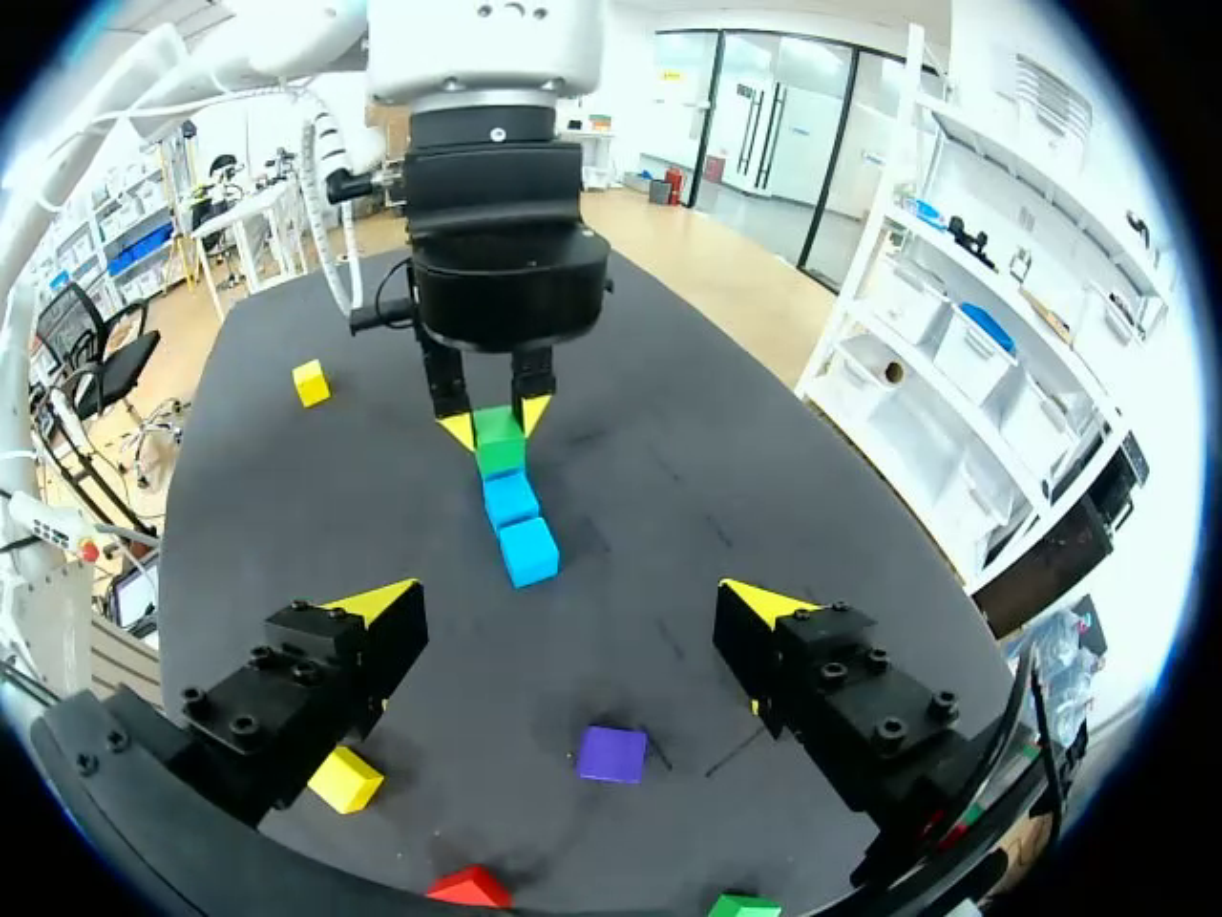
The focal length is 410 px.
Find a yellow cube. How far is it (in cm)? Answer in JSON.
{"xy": [308, 377], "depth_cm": 32.2}
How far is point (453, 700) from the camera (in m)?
0.193
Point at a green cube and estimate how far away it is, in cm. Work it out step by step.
Position in the image: (499, 434)
Edges: (498, 407), (502, 472)
Size in the image = sqrt((502 - 498)^2 + (472 - 407)^2) = 65 px
Actual size ≈ 4.3 cm
Distance from the camera = focal length * actual size / size in the image = 410 * 4.3 / 65 = 27.1 cm
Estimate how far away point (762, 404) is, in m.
0.403
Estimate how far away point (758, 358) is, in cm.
182.8
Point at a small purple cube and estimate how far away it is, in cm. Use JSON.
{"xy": [613, 753], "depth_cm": 15.9}
